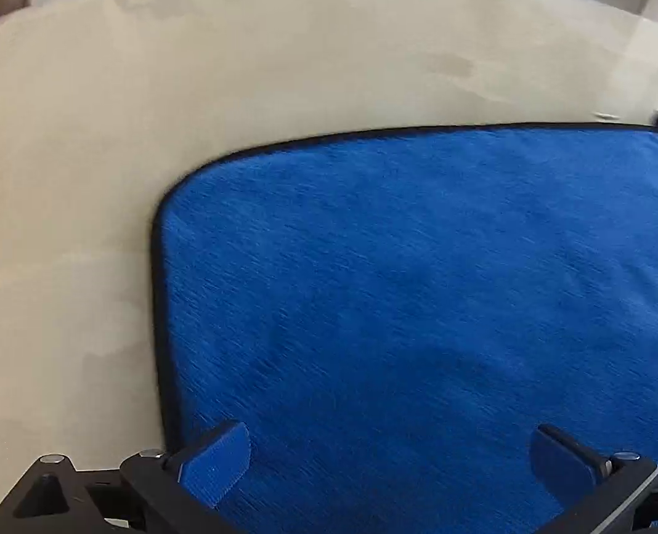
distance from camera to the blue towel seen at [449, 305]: 0.178 metres.
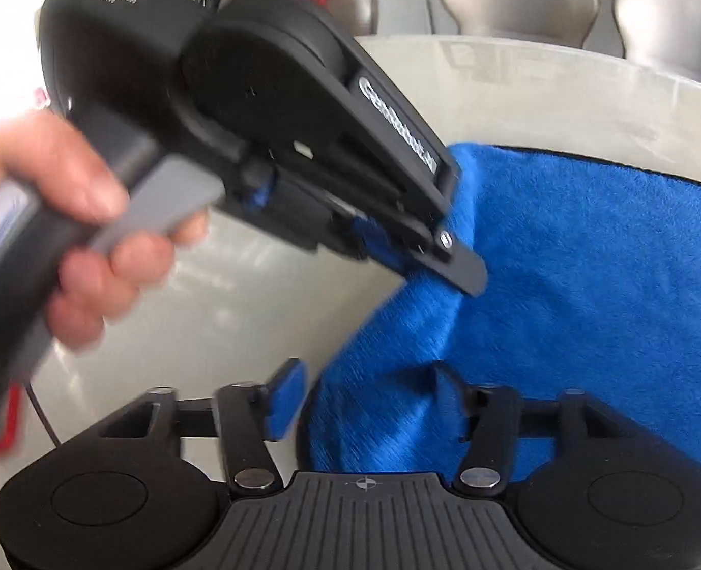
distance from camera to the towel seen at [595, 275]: 0.172 metres.
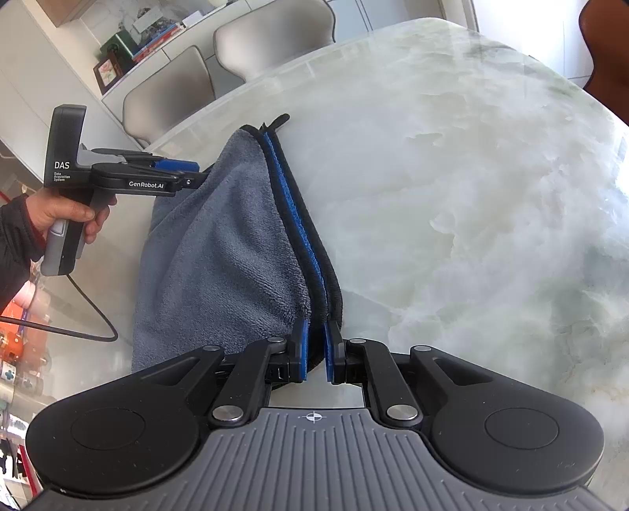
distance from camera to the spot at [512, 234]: 0.183 metres.
